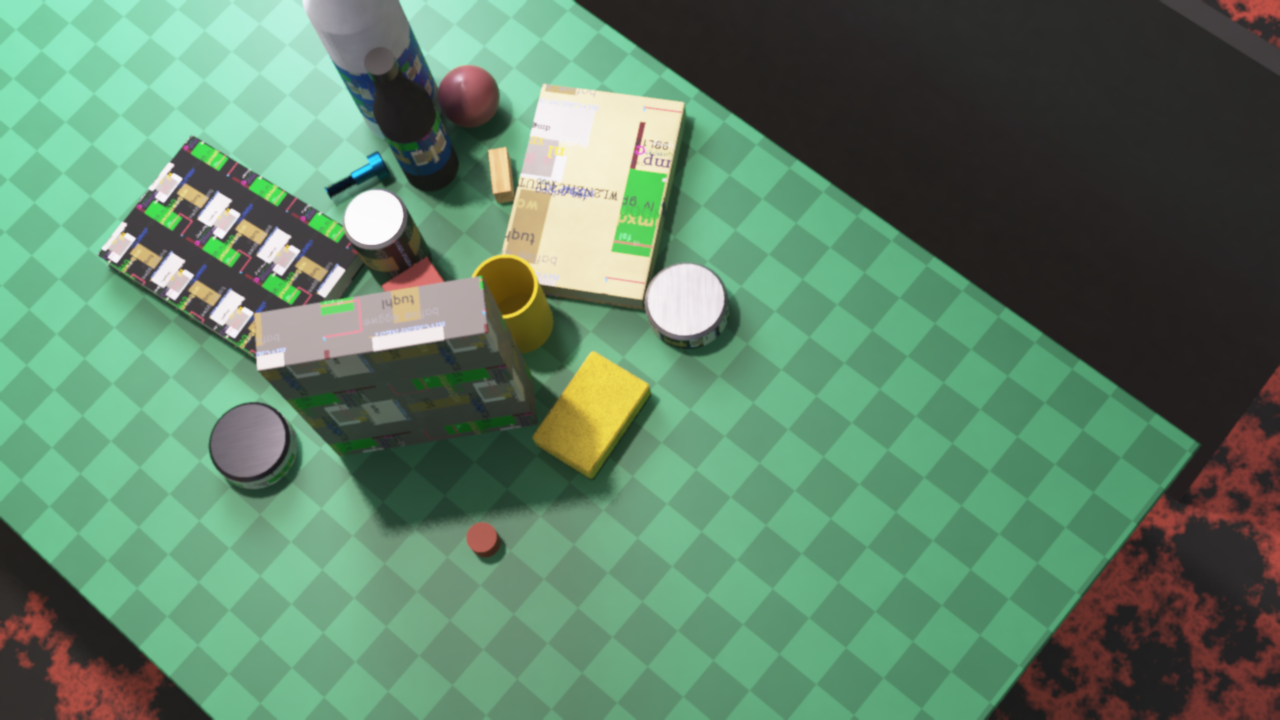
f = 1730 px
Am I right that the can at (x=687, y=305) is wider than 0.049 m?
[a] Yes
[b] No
[a]

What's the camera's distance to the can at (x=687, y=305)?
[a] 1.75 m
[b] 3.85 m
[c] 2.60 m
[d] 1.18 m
[a]

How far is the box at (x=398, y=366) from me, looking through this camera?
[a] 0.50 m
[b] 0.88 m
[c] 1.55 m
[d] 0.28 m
[c]

